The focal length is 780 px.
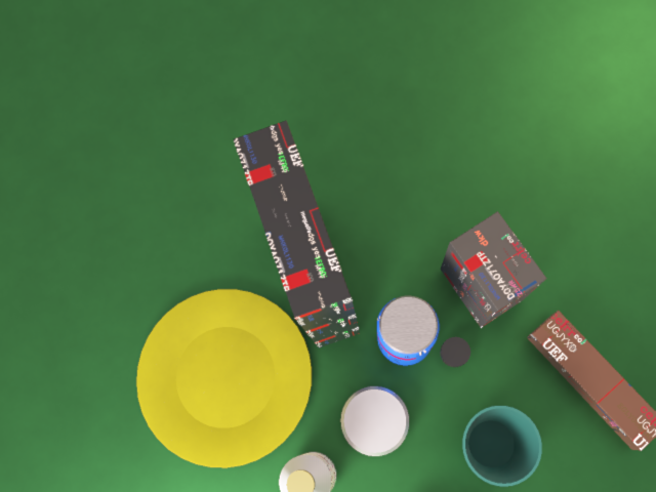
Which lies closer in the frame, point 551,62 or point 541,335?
point 541,335

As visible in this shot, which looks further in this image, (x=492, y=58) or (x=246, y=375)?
(x=492, y=58)

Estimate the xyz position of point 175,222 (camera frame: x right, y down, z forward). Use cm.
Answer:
(-21.1, -3.2, 108.6)

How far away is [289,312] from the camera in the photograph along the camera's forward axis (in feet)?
3.433

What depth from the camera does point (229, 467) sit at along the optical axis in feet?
3.302

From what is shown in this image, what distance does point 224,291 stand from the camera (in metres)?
1.042

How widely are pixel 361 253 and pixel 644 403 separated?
1.309 ft

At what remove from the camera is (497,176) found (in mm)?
1069

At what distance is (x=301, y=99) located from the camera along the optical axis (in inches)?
43.86

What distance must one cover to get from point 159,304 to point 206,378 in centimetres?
12.1

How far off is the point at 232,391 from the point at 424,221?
1.121ft

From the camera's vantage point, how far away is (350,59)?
44.20 inches

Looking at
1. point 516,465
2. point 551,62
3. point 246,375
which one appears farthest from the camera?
point 551,62

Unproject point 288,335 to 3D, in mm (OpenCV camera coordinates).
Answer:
(-52, 117, 1026)

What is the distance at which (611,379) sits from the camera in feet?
3.152

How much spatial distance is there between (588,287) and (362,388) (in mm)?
327

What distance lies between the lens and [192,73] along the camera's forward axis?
1135 mm

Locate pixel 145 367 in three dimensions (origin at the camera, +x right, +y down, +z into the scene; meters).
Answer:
(-0.240, 0.159, 1.028)

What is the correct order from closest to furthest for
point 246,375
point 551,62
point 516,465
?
1. point 516,465
2. point 246,375
3. point 551,62

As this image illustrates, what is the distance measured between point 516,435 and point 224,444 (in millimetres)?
367

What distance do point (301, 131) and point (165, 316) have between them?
0.317 m

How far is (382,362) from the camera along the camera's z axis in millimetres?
1023
